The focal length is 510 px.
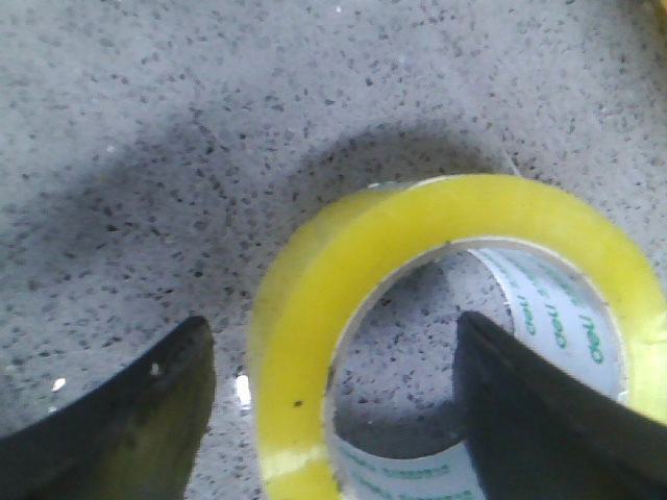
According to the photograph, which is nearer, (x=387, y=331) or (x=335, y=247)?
(x=335, y=247)

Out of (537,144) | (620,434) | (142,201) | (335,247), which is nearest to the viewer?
(620,434)

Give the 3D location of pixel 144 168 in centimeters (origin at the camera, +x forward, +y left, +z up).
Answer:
(14.6, 5.4, 1.7)

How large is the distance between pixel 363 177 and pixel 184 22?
0.222ft

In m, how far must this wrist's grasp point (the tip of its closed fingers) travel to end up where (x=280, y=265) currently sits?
0.04

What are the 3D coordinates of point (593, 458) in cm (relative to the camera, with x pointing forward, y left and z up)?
(6.2, -3.1, -2.7)

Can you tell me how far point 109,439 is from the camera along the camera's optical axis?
0.212 ft

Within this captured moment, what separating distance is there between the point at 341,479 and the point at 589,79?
0.15 metres

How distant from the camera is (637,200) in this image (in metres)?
0.18

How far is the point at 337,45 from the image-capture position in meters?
0.16

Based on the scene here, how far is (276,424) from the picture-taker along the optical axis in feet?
0.36

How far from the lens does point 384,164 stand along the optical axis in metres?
0.16

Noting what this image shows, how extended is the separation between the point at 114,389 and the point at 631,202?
17.3cm

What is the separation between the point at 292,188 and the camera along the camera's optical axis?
0.15 m

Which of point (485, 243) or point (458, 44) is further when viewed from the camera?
point (458, 44)

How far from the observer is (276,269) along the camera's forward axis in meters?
0.14

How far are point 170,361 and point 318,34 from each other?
4.20 inches

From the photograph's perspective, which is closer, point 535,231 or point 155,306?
point 535,231

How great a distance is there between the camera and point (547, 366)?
3.51 inches

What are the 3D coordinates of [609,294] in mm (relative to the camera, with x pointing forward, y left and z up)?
(129, -68, -16)

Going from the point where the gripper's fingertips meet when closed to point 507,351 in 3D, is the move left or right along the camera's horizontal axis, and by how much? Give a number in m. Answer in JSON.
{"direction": "right", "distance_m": 0.032}

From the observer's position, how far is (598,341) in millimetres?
136

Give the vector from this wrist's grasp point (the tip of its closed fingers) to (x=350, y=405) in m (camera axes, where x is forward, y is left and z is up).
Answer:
(0.047, -0.006, -0.023)

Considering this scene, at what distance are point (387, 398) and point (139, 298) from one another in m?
0.08

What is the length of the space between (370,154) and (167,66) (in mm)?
64

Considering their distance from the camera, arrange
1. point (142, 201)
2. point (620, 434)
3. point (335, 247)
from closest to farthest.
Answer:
point (620, 434), point (335, 247), point (142, 201)

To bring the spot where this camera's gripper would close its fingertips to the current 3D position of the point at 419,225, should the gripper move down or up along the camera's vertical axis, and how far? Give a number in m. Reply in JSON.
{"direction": "up", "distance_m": 0.034}
